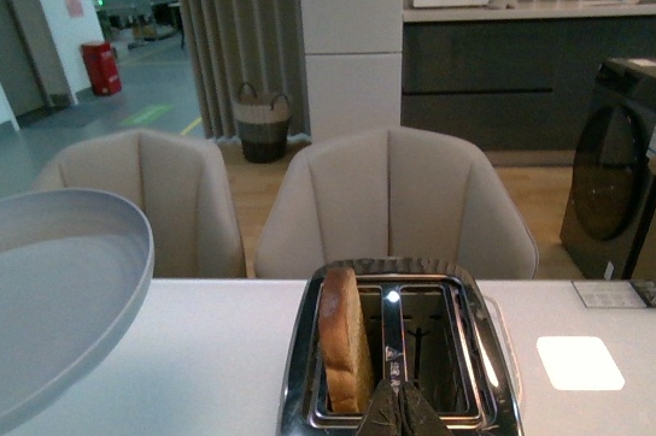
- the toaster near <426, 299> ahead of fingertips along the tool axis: 10.9 in
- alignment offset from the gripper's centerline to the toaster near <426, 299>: 2.0 in right / 5.7 in down
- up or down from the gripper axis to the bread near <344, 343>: down
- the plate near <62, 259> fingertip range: 11.5 in
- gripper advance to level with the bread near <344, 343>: 6.5 in
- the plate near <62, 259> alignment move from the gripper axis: 7.9 in left / 2.7 in down
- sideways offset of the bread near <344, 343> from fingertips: 0.6 in left
